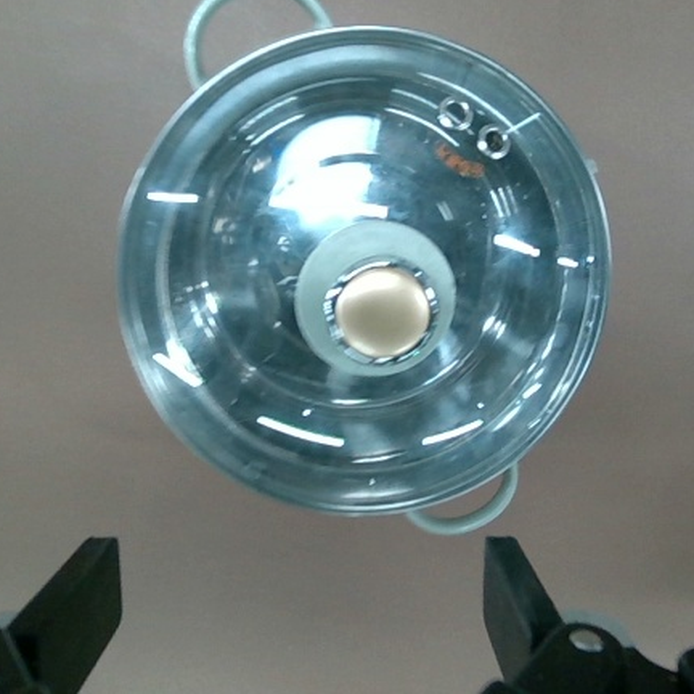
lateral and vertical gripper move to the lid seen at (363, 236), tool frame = right by 2 centimetres / up by 9 centimetres
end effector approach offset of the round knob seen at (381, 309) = 9 centimetres
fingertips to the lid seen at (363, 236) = 14 centimetres
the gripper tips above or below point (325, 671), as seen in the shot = above
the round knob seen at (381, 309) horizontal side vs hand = right
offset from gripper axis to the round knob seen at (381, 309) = right by 3 centimetres / up by 6 centimetres
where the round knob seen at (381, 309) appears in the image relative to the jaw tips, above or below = above
